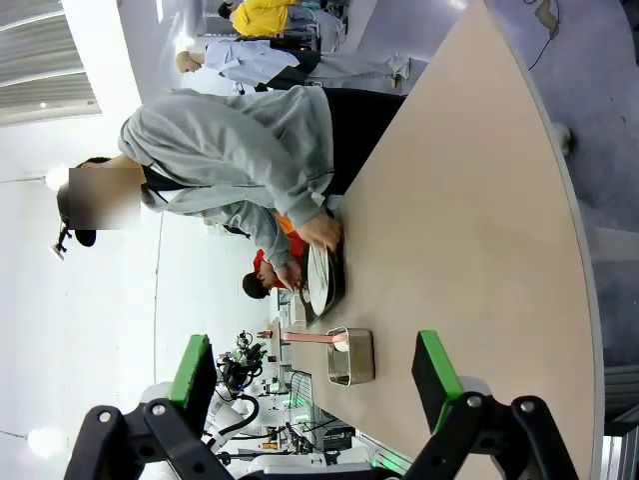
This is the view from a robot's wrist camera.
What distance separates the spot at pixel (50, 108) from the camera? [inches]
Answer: ~149.8 inches
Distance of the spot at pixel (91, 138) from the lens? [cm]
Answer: ~410.6 centimetres
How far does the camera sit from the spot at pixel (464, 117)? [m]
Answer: ~0.428 metres
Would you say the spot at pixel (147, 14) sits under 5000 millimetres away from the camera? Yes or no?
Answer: yes
